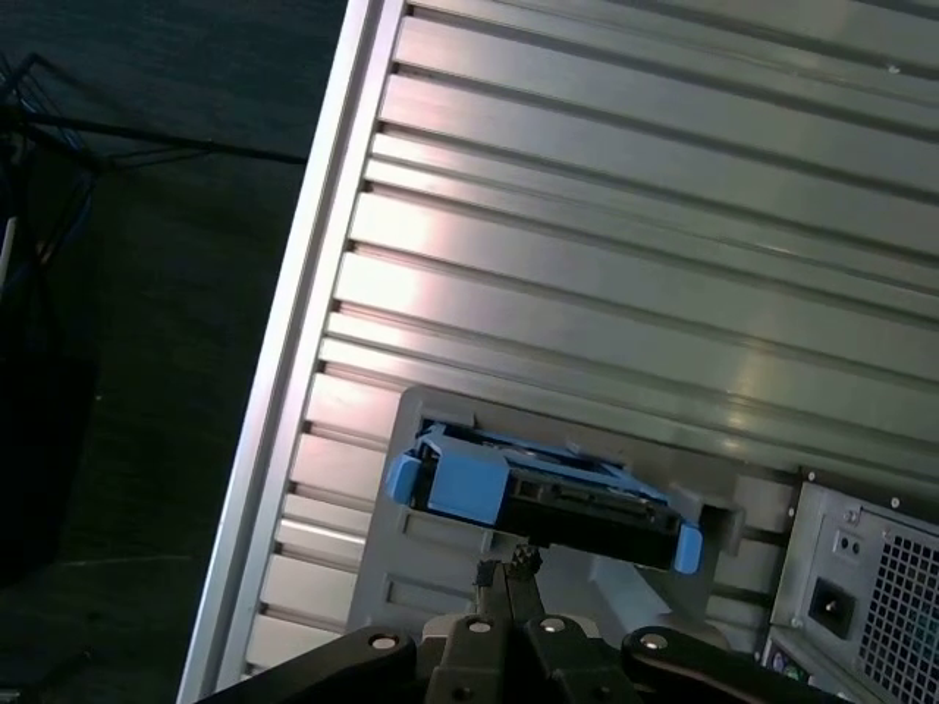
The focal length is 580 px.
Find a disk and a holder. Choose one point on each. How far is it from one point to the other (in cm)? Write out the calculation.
Disk: pixel (549, 493), depth ≈ 21.6 cm
Holder: pixel (386, 580), depth ≈ 35.1 cm
Difference in the image plane ≈ 11.6 cm
Depth difference = 35.1 - 21.6 = 13.5 cm
Distance = √(difference in the image plane² + depth difference²) = √(11.6² + 13.5²) = 17.8 cm
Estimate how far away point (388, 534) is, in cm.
35.9
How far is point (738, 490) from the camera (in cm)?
37.0
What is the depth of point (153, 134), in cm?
101.8
